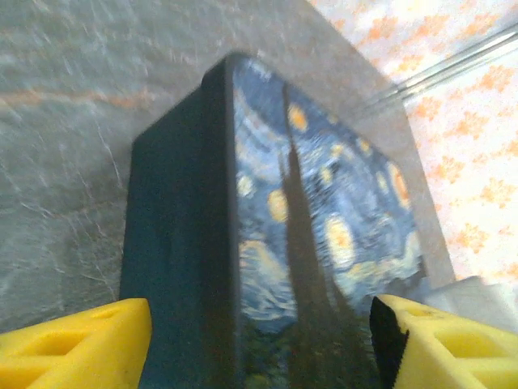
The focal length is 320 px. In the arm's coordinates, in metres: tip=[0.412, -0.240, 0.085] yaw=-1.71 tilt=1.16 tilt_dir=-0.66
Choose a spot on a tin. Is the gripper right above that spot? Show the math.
Tin: at (283, 235)
Where the gripper would land: (259, 313)
Error right in the image: about 0.007 m
Error up in the image: about 0.024 m
Image right, in the arm's axes = (cos(yaw), sin(yaw)) = (cos(-1.71), sin(-1.71)) = (-0.139, -0.990)
Image up, in the arm's axes = (-sin(yaw), cos(yaw)) = (0.990, -0.139)
Move = error right * image right + error up * image up = 0.007 * (-0.139, -0.990) + 0.024 * (0.990, -0.139) = (0.023, -0.010) m
New position = tip + move = (0.412, -0.240) + (0.023, -0.010) = (0.435, -0.250) m
Distance to move = sqrt(0.023^2 + (-0.010)^2) = 0.025 m
Lined up (within 0.02 m)? 0.025 >= 0.02, so no
